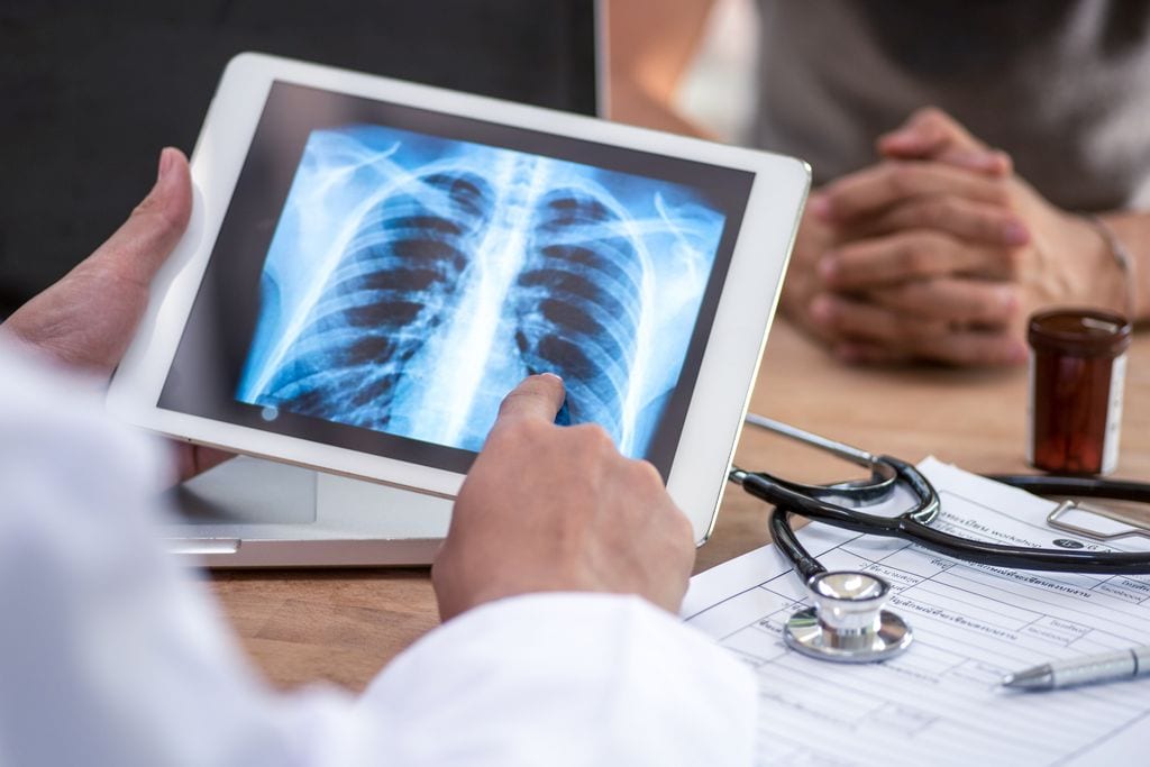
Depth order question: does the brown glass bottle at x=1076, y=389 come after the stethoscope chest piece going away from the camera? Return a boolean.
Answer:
true
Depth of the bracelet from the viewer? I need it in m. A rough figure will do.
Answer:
1.05
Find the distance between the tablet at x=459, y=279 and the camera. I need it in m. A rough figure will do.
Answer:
0.75
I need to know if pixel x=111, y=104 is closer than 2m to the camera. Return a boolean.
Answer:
true
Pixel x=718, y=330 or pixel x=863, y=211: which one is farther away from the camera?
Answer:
pixel x=863, y=211
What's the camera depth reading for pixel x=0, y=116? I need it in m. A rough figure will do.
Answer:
0.89
